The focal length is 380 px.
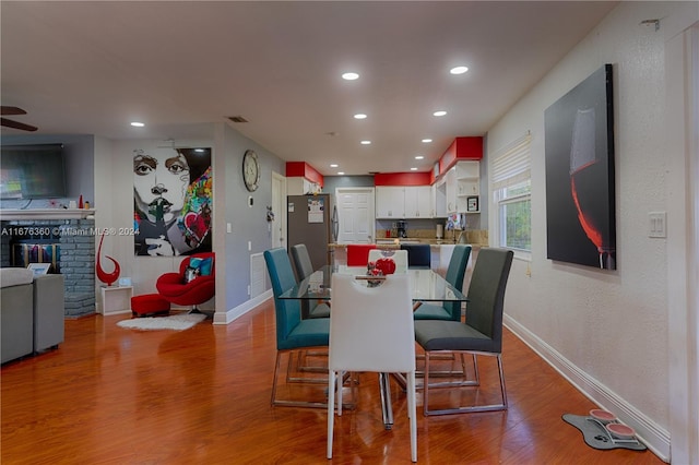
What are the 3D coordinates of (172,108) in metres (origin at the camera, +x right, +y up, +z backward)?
(-1.93, 1.35, -4.16)

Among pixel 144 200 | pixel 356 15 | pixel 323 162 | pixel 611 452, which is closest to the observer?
pixel 611 452

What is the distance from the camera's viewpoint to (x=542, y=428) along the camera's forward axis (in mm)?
2201

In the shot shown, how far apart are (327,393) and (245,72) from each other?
8.56 ft

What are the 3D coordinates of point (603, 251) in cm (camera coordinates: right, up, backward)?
(157, -12, -236)

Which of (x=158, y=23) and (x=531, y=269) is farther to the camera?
(x=531, y=269)

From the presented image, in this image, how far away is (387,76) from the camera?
329 centimetres

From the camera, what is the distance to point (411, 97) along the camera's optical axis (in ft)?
12.5

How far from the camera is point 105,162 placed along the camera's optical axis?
550cm

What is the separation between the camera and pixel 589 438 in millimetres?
2084

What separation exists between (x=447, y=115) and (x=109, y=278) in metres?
4.97

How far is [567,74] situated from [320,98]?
84.5 inches

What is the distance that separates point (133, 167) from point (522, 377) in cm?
567

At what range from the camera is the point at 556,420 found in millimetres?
2291

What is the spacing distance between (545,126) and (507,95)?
29.1 inches

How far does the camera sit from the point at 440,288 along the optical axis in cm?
263

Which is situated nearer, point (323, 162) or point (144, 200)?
point (144, 200)

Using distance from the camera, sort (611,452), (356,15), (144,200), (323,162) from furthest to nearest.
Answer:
1. (323,162)
2. (144,200)
3. (356,15)
4. (611,452)

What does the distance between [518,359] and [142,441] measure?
293 centimetres

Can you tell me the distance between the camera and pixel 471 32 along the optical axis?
2561 mm

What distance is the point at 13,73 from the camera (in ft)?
10.6

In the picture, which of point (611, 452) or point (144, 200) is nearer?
point (611, 452)

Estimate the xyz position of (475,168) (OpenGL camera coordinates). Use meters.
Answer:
(1.81, 0.92, -5.50)
